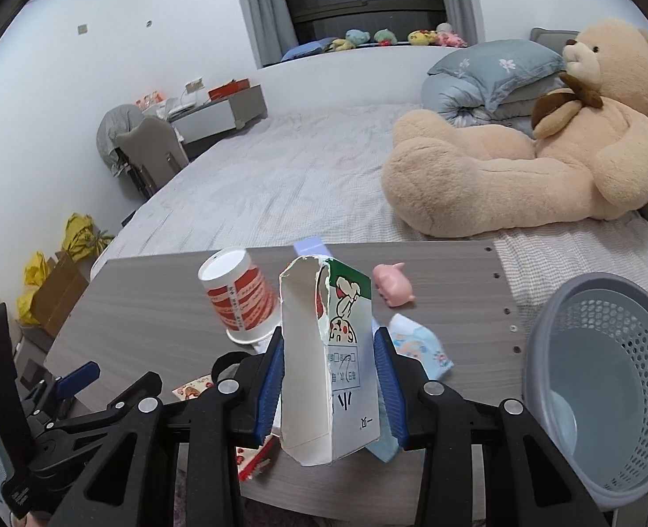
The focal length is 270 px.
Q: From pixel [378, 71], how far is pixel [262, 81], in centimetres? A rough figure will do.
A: about 76 cm
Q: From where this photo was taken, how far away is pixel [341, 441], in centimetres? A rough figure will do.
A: about 8 cm
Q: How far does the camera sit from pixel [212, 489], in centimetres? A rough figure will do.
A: about 4 cm
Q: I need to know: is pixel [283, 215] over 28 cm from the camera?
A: yes
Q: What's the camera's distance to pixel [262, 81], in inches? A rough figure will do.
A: about 59 in
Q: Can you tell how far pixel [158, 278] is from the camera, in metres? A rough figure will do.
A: about 0.40 m
